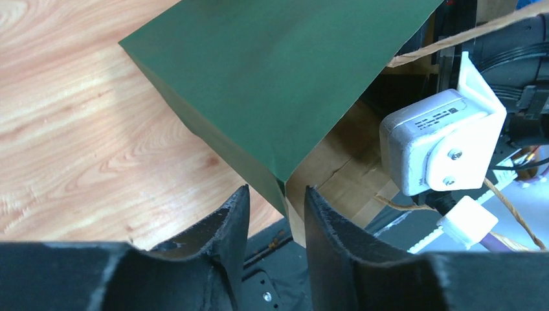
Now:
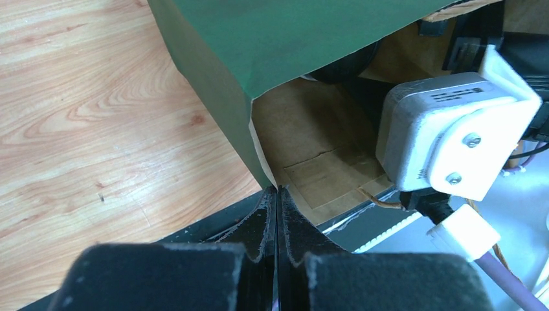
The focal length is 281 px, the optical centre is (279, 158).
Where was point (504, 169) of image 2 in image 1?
[522, 179]
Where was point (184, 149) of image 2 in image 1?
[201, 189]
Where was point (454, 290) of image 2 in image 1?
on the gripper
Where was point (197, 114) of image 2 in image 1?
[211, 156]
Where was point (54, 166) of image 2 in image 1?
[89, 214]
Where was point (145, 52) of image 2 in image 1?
[163, 106]
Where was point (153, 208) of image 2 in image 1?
hidden
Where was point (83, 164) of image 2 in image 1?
[114, 210]
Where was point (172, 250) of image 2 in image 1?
on the gripper
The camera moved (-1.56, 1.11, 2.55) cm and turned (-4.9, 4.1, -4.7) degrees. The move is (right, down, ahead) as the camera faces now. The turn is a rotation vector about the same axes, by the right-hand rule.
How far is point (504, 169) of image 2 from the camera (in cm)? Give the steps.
Same point in image 1: (522, 179)
Lens distortion: small
With the camera's turn undone = (522, 179) rotated by (4.9, -4.1, 4.7) degrees = (486, 172)
Shift in x = 486 - 504 = -18 px
Pixels from centre = 486 - 279 = 207 px
Depth = (focal length * move right - pixels from centre * move ahead) / shift = (281 * (-1.56) - 207 * 2.55) / (-18) = (-438.36 - 527.85) / (-18) = -966.21 / (-18) = 53.7 cm
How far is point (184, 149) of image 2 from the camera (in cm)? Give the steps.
Same point in image 1: (201, 189)
Lens distortion: small
With the camera's turn undone = (201, 189) rotated by (4.9, -4.1, 4.7) degrees = (178, 158)
Shift in y = 158 - 149 = 9 px, too small to triangulate
Depth: about 33.9 cm
